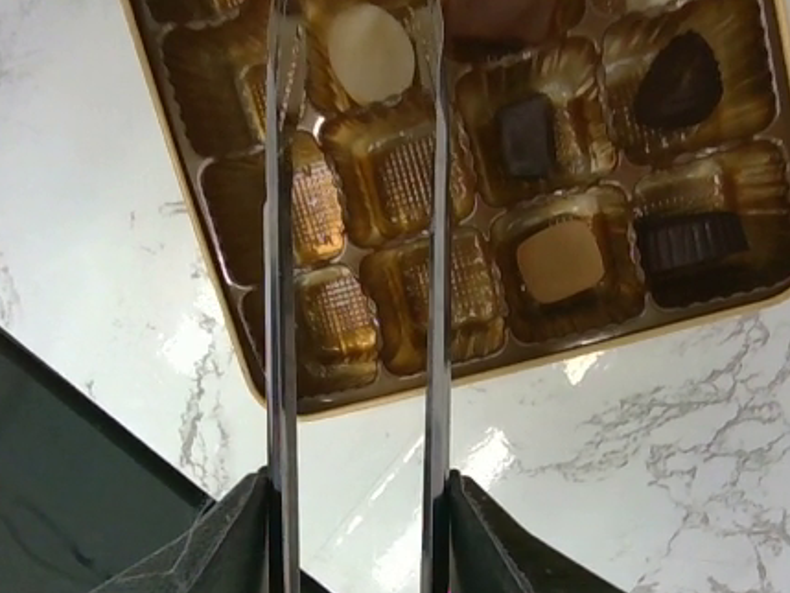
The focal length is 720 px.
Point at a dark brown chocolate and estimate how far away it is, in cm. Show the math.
Location: (678, 94)
Edge pixels: (651, 68), (717, 104)
Span in the image = √((717 − 651)² + (104 − 68)²) = 75 px
Actual span ≈ 2.4 cm
Distance = focal length × actual span / span in the image = 720 × 2.4 / 75 = 23.0 cm
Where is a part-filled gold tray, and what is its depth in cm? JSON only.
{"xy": [650, 212], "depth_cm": 24.3}
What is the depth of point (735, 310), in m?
0.209
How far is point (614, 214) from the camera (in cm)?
24.3
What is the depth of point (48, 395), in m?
0.323
